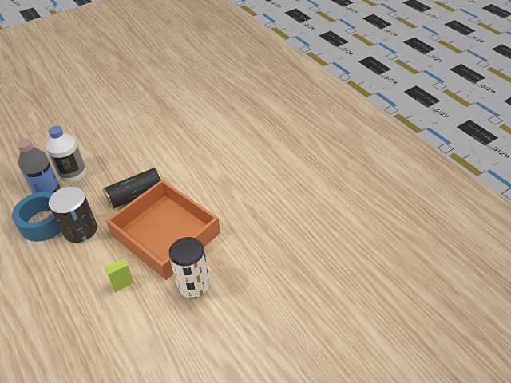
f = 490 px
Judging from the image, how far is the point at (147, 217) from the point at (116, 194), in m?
0.086
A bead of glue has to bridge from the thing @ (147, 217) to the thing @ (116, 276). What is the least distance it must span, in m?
0.041
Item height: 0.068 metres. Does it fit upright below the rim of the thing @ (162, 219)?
no
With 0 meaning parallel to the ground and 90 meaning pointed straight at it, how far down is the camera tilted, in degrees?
47
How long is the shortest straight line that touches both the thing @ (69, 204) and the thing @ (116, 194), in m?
0.043
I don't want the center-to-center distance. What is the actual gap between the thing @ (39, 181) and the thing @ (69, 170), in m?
0.014
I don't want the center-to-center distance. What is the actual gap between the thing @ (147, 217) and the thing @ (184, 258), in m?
0.019
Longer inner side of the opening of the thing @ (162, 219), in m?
0.167
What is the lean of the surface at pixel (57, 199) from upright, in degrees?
90
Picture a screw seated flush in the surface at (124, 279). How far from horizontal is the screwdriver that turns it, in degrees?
0
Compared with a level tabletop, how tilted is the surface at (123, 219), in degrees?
90
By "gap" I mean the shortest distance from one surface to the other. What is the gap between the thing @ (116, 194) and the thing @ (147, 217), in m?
0.009
